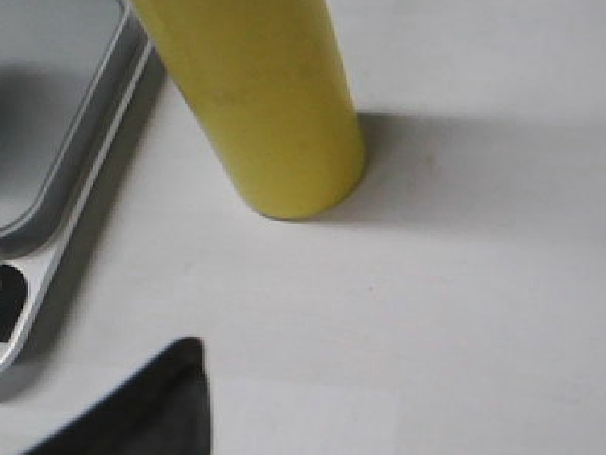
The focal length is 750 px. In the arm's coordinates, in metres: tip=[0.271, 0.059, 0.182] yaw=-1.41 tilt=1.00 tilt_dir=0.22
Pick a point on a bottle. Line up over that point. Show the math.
Bottle: pixel (233, 36)
Going straight down, the gripper lands: below the picture
Gap right in the picture ≈ -0.064 m
Gap up in the picture ≈ 0.135 m
Picture right, in the arm's axes = (cos(yaw), sin(yaw)) = (cos(-1.41), sin(-1.41)) = (0.160, -0.987)
Picture up, in the arm's axes = (-sin(yaw), cos(yaw)) = (0.987, 0.160)
Move = gap right · picture right + gap up · picture up = -0.064 · (0.160, -0.987) + 0.135 · (0.987, 0.160) = (0.123, 0.085) m
Target = tip + move = (0.271, 0.059) + (0.123, 0.085) = (0.394, 0.144) m
Distance to move = √(0.123² + 0.085²) = 0.150 m
Lined up to begin with (within 0.02 m)? 0.150 ≥ 0.02, so no
